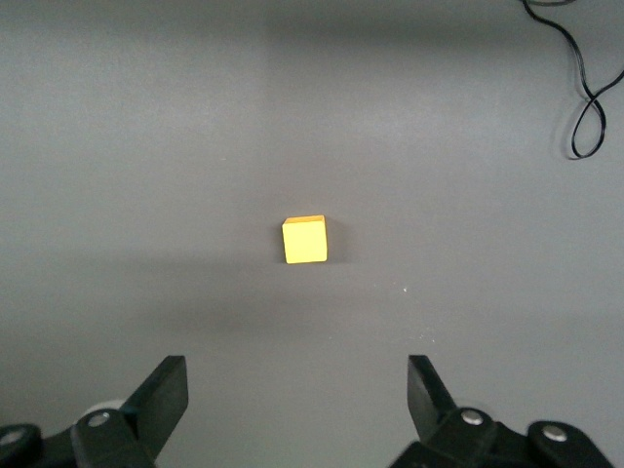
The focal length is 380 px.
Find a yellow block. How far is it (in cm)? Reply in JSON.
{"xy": [304, 231], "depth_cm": 45.3}
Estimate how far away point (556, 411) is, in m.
0.54
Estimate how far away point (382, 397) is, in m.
0.55
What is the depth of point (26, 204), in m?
0.52
